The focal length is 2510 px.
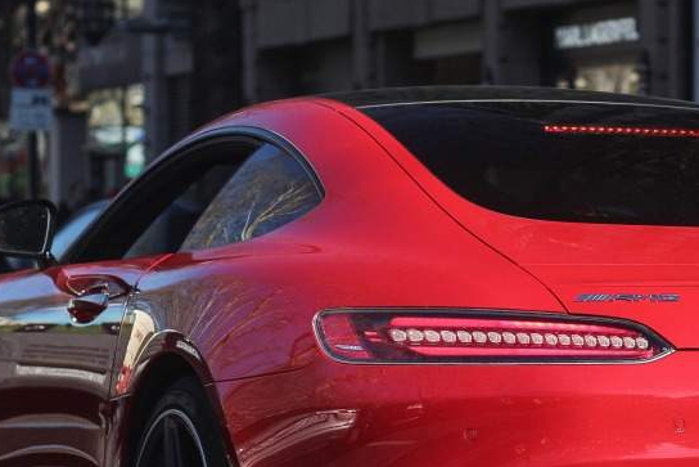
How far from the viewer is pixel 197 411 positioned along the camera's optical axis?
5212mm

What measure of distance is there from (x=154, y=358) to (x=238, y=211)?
1.35 feet

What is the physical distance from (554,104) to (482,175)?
0.58m

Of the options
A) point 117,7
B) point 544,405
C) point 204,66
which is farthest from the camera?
point 117,7

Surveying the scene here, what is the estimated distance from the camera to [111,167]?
48.0 meters

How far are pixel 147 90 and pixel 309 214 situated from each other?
39.1m

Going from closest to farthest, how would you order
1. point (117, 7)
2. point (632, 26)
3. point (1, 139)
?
point (632, 26) < point (117, 7) < point (1, 139)

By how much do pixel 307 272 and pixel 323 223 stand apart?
0.81 feet

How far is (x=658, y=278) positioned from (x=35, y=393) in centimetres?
207

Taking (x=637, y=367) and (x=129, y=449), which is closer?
(x=637, y=367)

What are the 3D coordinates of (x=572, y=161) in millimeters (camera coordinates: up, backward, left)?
(152, -5287, -470)

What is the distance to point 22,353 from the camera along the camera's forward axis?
634 centimetres

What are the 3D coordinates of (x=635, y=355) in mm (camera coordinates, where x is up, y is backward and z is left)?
(-223, -4568, -522)

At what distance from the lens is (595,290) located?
4.64 metres

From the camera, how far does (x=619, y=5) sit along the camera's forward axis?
2962 centimetres

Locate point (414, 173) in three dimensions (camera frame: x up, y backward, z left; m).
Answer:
(0.12, -5.20, -0.13)

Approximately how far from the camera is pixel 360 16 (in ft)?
115

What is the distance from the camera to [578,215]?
502 centimetres

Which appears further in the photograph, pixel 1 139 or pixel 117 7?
pixel 1 139

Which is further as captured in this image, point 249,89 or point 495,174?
point 249,89

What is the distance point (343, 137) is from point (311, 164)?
91 millimetres

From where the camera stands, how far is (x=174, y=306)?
5.42 metres

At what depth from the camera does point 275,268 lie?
16.6 ft
